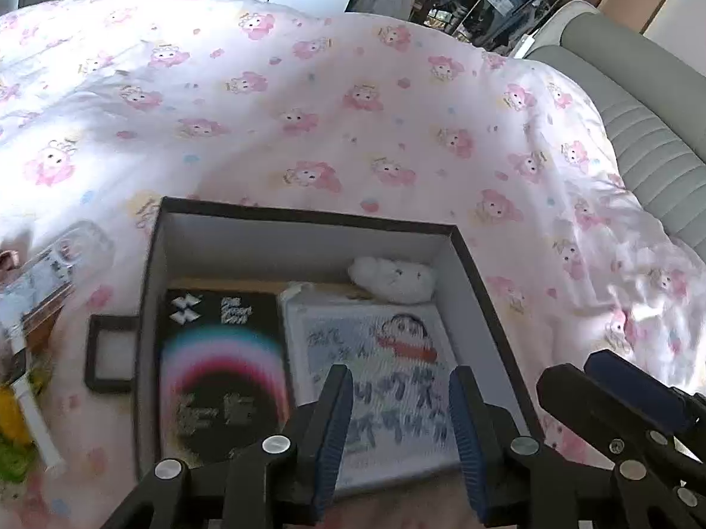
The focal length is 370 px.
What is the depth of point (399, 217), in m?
0.521
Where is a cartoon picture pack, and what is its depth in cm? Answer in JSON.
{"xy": [383, 336], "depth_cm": 35.0}
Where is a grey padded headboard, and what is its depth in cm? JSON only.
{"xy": [699, 181], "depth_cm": 62.9}
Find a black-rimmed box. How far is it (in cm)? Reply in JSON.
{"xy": [306, 218], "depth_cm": 31.6}
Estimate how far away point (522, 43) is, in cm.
111.0
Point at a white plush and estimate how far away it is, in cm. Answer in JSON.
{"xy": [396, 277], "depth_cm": 37.0}
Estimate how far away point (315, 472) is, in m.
0.072
